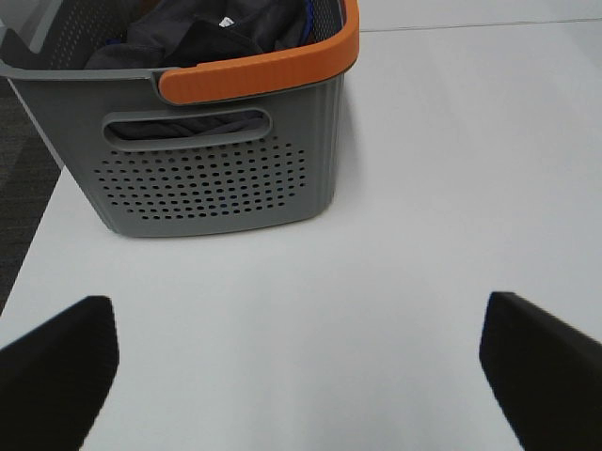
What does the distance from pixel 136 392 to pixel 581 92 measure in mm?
594

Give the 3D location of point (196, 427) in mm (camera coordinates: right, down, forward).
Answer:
(-74, 160, 337)

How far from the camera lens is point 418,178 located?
0.493m

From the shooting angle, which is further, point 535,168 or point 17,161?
point 17,161

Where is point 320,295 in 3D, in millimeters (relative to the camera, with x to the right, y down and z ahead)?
(18, 79, 404)

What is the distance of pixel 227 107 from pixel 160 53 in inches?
10.05

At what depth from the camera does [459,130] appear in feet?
1.772

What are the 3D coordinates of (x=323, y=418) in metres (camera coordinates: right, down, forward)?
(0.017, 0.154, 0.338)

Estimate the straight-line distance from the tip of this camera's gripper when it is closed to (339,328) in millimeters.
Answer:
273

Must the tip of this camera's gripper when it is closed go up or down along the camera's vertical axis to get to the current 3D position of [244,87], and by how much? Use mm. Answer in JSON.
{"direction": "up", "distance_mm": 110}

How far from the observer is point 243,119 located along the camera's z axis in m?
0.348

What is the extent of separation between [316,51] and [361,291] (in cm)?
20.7

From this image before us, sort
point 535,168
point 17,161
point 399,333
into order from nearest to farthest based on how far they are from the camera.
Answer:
point 399,333
point 535,168
point 17,161

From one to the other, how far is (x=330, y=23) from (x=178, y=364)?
0.340 meters

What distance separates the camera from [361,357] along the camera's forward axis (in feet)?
1.202

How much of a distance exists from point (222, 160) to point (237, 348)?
5.97 inches

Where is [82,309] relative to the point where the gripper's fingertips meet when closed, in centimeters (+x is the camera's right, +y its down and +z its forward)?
(-4.9, -0.8, -1.5)

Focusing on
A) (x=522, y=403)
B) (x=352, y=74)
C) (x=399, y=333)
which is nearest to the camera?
(x=522, y=403)

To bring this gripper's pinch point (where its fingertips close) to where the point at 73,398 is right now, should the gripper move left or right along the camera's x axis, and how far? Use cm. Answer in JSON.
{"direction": "left", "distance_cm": 4.8}

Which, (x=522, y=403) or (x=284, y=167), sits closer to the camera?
(x=522, y=403)

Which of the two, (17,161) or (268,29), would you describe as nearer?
(268,29)

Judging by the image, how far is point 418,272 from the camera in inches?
16.37

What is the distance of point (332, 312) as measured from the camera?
39.3 cm

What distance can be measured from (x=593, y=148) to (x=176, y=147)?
1.465 ft

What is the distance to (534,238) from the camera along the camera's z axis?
0.437 metres

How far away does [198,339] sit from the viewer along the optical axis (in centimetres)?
38.1

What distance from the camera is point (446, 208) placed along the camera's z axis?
1.524ft
